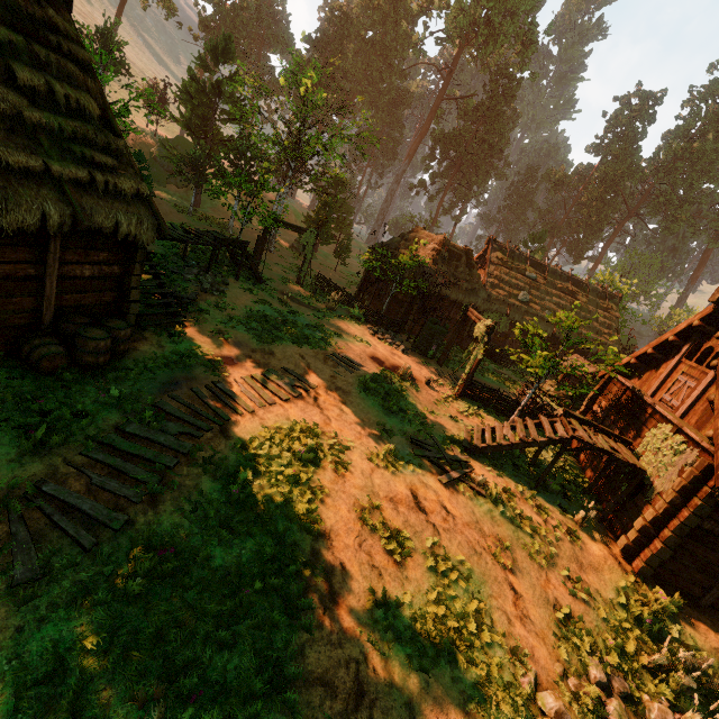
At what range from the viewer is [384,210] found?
57062mm

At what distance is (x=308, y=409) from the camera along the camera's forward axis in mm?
10789

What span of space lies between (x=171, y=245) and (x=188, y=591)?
55.4ft

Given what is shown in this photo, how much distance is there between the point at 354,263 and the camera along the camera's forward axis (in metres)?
46.1

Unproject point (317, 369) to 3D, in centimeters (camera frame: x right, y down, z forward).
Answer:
(-152, 35, 1301)

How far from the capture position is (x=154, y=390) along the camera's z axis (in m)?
8.83

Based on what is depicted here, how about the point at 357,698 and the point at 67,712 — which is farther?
the point at 357,698

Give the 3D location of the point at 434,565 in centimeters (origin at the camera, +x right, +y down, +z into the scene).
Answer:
(160, 442, 771)

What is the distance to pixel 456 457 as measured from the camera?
36.5 feet

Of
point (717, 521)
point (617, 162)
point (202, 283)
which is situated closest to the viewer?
point (717, 521)

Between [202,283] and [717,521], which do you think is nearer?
[717,521]

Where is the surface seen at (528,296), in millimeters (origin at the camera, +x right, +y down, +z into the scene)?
(12926, -4853, 27484)

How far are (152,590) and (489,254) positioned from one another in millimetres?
28989

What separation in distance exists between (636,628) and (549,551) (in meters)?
2.29

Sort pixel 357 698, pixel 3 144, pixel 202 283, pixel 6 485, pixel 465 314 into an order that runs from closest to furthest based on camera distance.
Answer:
pixel 357 698
pixel 6 485
pixel 3 144
pixel 202 283
pixel 465 314

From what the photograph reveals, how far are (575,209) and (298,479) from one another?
6939cm

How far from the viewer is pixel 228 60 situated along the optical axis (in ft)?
99.7

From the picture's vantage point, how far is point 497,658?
21.5ft

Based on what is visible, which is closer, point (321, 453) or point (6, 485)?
point (6, 485)

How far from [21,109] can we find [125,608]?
9074 millimetres

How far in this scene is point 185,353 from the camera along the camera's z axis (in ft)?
35.8

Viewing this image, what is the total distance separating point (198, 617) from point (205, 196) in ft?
135

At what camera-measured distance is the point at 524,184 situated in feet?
204
